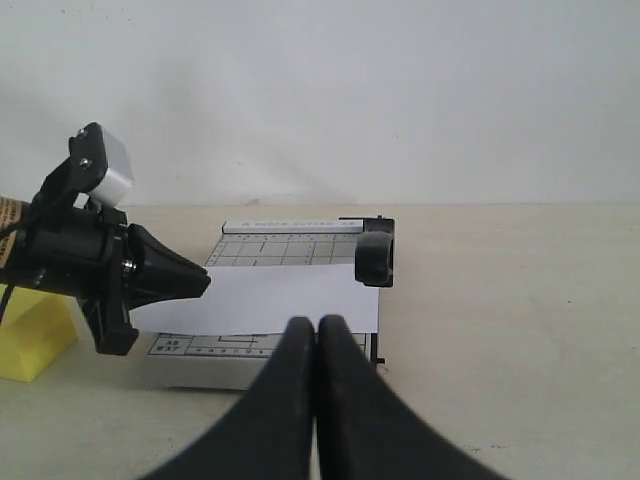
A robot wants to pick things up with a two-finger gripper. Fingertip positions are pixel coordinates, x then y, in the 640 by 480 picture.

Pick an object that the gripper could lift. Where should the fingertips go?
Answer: [[338, 289], [411, 294]]

